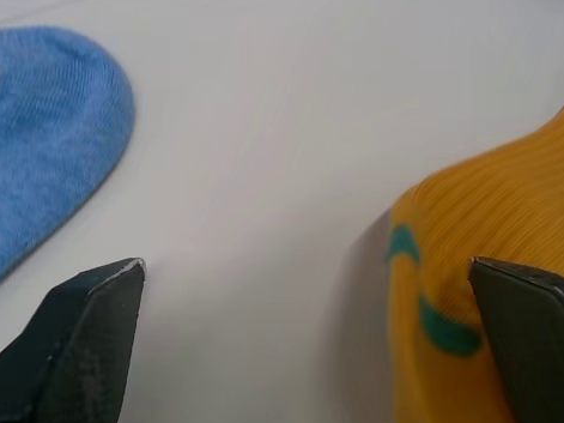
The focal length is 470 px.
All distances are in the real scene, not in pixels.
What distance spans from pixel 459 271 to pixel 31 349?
0.274 ft

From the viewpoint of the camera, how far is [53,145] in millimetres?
126

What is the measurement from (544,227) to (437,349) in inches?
1.86

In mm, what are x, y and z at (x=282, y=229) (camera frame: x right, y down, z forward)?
(0, 5, 122)

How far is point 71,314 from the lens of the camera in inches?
2.60

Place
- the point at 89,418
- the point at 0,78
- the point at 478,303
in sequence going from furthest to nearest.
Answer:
the point at 0,78 → the point at 478,303 → the point at 89,418

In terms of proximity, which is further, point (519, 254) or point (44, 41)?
point (44, 41)

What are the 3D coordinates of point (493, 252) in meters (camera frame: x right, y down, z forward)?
(0.048, 0.009, 0.108)

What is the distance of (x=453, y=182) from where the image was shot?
0.11 m

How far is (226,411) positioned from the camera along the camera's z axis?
0.303 feet

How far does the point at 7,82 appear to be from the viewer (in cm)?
13.4

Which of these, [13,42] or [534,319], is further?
[13,42]

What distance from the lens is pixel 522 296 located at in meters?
0.08

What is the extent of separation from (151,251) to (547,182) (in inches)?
4.15

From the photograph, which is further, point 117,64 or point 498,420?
point 117,64

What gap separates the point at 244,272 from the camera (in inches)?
4.45

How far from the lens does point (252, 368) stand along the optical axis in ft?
0.32

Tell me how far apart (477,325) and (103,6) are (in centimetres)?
17.5

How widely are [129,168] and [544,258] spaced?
10.9cm

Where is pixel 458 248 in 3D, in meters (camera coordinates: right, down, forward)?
(0.039, 0.008, 0.106)

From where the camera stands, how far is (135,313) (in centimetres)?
9.3

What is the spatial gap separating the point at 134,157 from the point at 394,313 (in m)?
0.09

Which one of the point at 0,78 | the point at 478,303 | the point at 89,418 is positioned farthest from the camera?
the point at 0,78
